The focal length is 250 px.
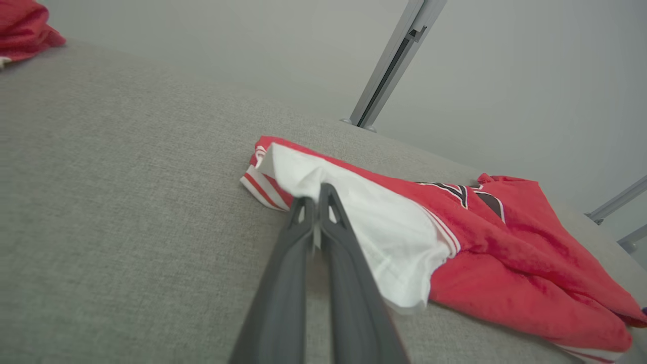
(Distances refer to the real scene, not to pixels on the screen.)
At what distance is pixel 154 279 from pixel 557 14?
823 mm

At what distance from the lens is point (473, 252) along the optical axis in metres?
0.194

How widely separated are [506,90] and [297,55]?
53.7 cm

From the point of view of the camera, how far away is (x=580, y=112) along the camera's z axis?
2.167ft

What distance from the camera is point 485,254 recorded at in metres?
0.196

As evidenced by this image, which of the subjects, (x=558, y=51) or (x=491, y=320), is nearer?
(x=491, y=320)

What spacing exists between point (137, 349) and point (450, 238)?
185mm

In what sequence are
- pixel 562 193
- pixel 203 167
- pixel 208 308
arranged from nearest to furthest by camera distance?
pixel 208 308 < pixel 203 167 < pixel 562 193

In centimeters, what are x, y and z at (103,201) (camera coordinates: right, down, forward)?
(-12.8, 1.7, 14.1)

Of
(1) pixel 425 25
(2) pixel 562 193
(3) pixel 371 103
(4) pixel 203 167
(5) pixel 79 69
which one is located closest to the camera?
(4) pixel 203 167

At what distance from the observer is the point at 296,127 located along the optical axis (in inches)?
11.29

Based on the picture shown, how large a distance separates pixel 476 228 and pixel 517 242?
0.134 feet

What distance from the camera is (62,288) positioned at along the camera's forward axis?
106 millimetres

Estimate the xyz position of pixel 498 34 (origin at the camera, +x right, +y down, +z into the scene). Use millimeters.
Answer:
(396, -314, 543)

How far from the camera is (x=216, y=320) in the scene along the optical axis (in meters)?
0.119

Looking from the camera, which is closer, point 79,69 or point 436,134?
point 79,69

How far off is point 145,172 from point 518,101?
82.3 cm

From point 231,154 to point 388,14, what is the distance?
0.491 metres

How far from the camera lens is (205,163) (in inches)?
7.53

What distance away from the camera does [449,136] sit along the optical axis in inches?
28.14

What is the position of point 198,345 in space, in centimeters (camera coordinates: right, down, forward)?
(-5.6, 7.8, 11.0)

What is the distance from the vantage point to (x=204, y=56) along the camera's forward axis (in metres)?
0.560

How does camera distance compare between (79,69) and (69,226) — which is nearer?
(69,226)
